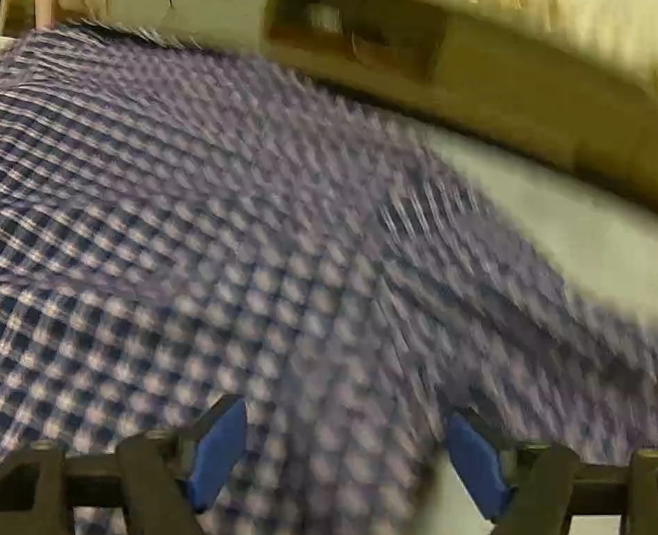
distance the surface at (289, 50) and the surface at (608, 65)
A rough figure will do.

0.9 m.

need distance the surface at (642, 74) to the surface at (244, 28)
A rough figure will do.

1.2 m.

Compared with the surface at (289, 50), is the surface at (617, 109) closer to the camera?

Yes.

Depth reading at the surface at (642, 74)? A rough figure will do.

1.3 m.

